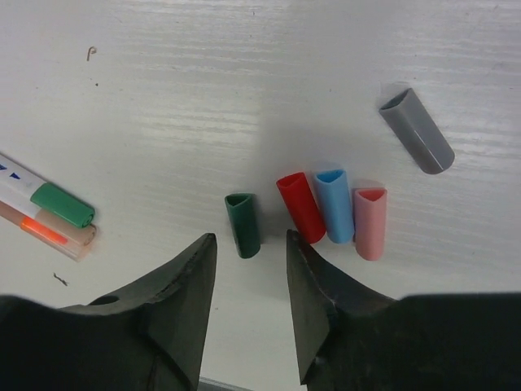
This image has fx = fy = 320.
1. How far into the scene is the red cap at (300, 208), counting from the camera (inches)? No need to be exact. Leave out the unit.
5
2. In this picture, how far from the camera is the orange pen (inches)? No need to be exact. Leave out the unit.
7
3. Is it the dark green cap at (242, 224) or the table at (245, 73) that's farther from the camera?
dark green cap
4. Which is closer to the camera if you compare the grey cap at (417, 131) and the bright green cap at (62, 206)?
grey cap
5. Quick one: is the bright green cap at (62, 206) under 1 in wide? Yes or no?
Yes
